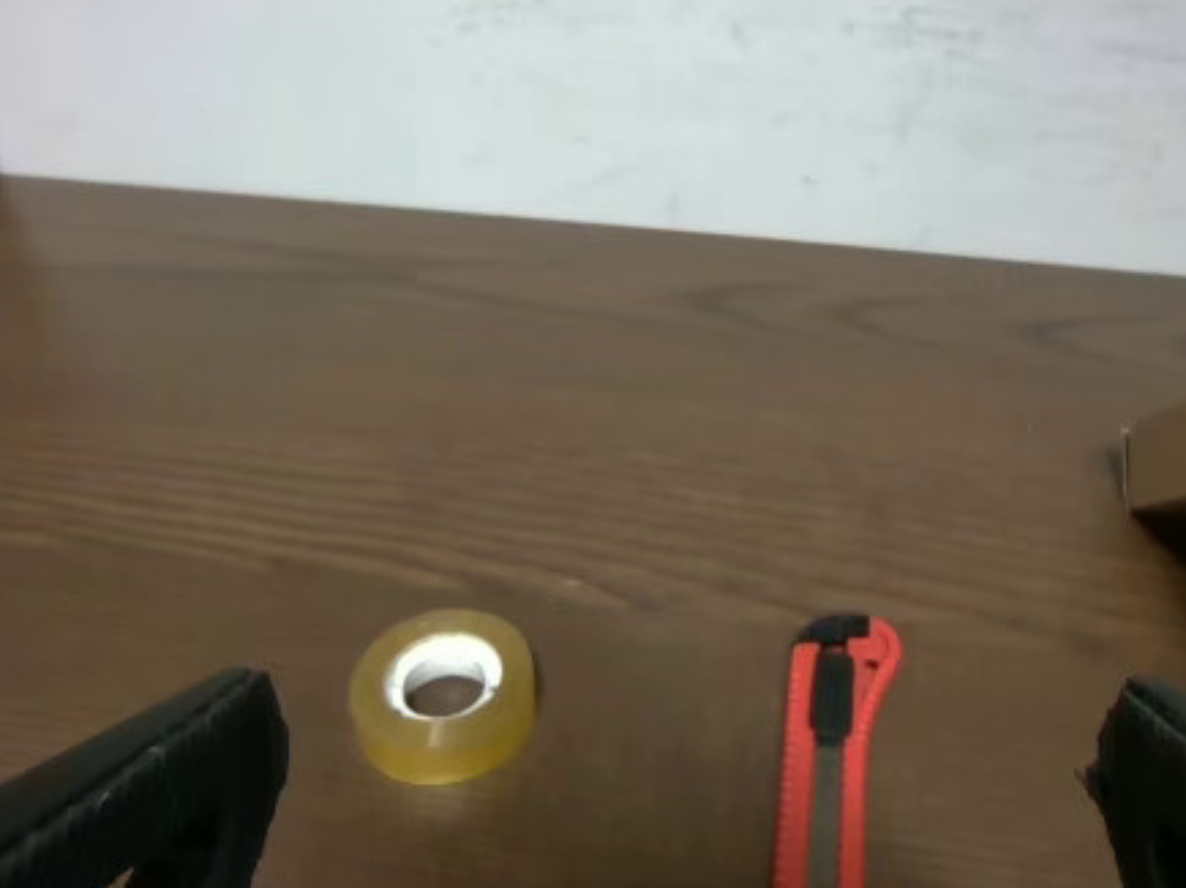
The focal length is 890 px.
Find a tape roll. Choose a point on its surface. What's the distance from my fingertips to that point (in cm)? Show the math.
Where the fingertips would meet: pixel (677, 723), depth ≈ 9.5 cm
Tape roll: pixel (451, 641), depth ≈ 29.0 cm
Forward = object depth - fingertip depth = 29.0 - 9.5 = 19.5 cm
Right of the fingertips ≈ -7.6 cm
Down from the fingertips ≈ 4.2 cm
Distance = √(forward² + right² + down²) = √(19.5² + (-7.6)² + 4.2²) = 21.3 cm
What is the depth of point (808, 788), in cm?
26.6
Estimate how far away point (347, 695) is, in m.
0.292
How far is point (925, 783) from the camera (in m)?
0.274
